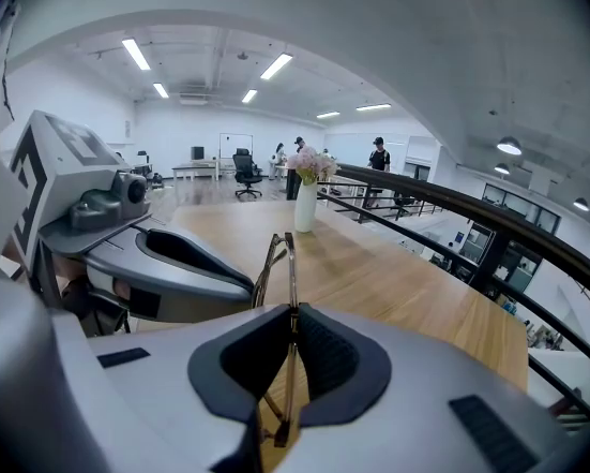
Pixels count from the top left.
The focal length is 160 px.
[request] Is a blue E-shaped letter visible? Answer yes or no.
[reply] No
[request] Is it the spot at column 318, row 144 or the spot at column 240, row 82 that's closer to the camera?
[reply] spot at column 240, row 82
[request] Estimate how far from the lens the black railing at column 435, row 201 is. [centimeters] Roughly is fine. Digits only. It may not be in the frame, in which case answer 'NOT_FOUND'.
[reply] 51
